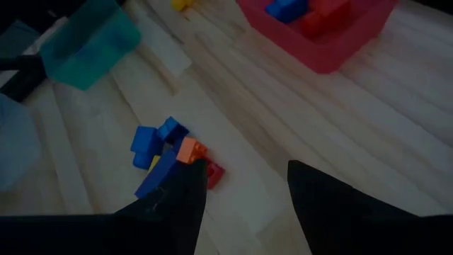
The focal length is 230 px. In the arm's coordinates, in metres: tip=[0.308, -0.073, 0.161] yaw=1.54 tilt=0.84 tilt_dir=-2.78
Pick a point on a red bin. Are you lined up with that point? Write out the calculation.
Red bin: pixel (323, 52)
Spot straight below the gripper: (297, 201)
Offset right in the picture ~ 0.050 m
Offset up in the picture ~ 0.146 m
Picture right, in the arm's axes = (cos(yaw), sin(yaw)) = (cos(1.54), sin(1.54)) = (0.031, 1.000)
Picture up, in the arm's axes = (-sin(yaw), cos(yaw)) = (-1.000, 0.031)
Move = offset right * picture right + offset up * picture up = 0.050 * (0.031, 1.000) + 0.146 * (-1.000, 0.031) = (-0.144, 0.055) m
Target = tip + move = (0.308, -0.073) + (-0.144, 0.055) = (0.164, -0.018) m
Length of the move = sqrt((-0.144)**2 + 0.055**2) = 0.154 m
Lined up (within 0.02 m)? 0.154 >= 0.02, so no
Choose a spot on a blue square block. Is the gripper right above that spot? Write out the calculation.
Blue square block: pixel (146, 145)
Spot straight below the gripper: (297, 201)
Offset right in the picture ~ -0.190 m
Offset up in the picture ~ 0.077 m
Picture right, in the arm's axes = (cos(yaw), sin(yaw)) = (cos(1.54), sin(1.54)) = (0.031, 1.000)
Picture up, in the arm's axes = (-sin(yaw), cos(yaw)) = (-1.000, 0.031)
Move = offset right * picture right + offset up * picture up = -0.190 * (0.031, 1.000) + 0.077 * (-1.000, 0.031) = (-0.083, -0.188) m
Target = tip + move = (0.308, -0.073) + (-0.083, -0.188) = (0.225, -0.261) m
Length of the move = sqrt((-0.083)**2 + (-0.188)**2) = 0.206 m
Lined up (within 0.02 m)? 0.206 >= 0.02, so no
